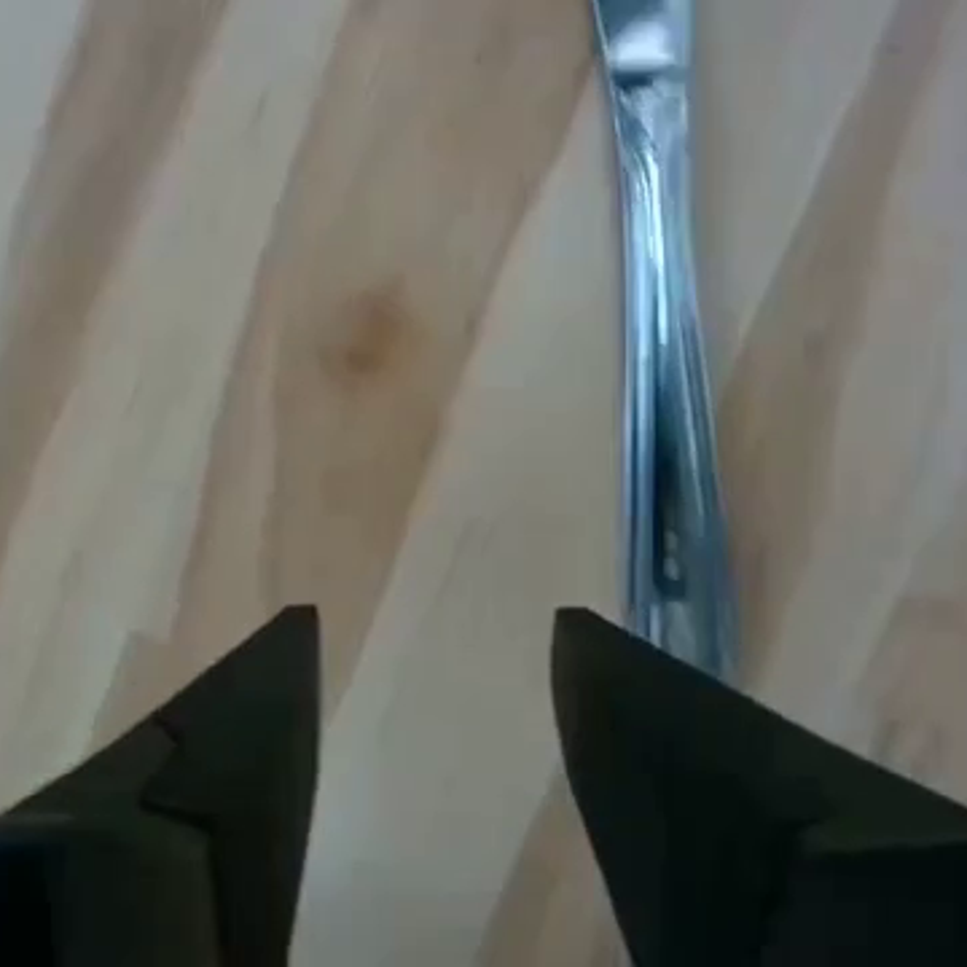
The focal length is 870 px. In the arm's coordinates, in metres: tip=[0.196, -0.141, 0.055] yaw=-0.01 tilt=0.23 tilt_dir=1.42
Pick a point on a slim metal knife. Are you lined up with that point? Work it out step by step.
Slim metal knife: at (667, 353)
Where the gripper would land: (404, 557)
Error right in the picture ≈ 0.046 m
Error up in the picture ≈ 0.038 m
Picture right, in the arm's axes = (cos(yaw), sin(yaw)) = (cos(-0.01), sin(-0.01)) = (1.000, -0.010)
Picture up, in the arm's axes = (-sin(yaw), cos(yaw)) = (0.010, 1.000)
Move = error right × picture right + error up × picture up = 0.046 × (1.000, -0.010) + 0.038 × (0.010, 1.000) = (0.046, 0.038) m
Goal = tip + move = (0.196, -0.141) + (0.046, 0.038) = (0.242, -0.103) m
Distance to move = √(0.046² + 0.038²) = 0.060 m
Lined up (within 0.02 m)? 0.060 ≥ 0.02, so no
